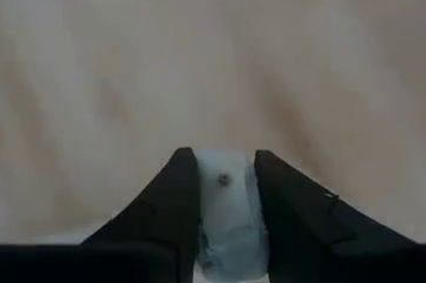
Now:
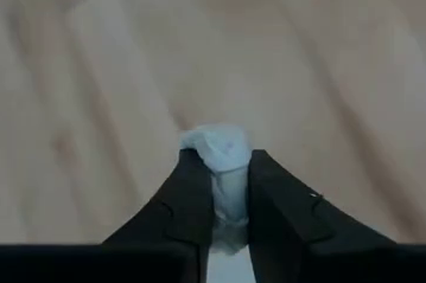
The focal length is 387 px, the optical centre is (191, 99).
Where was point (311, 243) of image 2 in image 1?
on the gripper
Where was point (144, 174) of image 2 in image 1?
[65, 164]
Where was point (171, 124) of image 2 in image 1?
[88, 112]
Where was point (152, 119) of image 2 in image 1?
[68, 105]
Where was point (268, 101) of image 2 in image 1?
[187, 86]
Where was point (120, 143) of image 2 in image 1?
[38, 132]
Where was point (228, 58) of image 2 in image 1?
[143, 38]
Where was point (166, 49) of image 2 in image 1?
[78, 27]
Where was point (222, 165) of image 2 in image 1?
moved
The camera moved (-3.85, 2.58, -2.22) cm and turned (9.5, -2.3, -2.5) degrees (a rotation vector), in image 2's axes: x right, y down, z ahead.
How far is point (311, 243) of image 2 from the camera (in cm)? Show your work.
Same point in image 1: it moves with the camera, so can't triangulate
Depth: about 5.9 cm
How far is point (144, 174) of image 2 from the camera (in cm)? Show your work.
Same point in image 1: (65, 164)
Lens distortion: small
With the camera's turn undone = (65, 164) rotated by (-9.5, 2.3, 2.5) degrees = (73, 226)
Disparity in x = 73 - 144 = -71 px
Pixels from centre = 73 - 191 = -118 px
Depth = (focal length * move right - pixels from centre * move ahead) / disparity = (387 * (-3.85) - (-118) * (-2.22)) / (-71) = (-1489.95 - 261.96) / (-71) = -1751.91 / (-71) = 24.7 cm
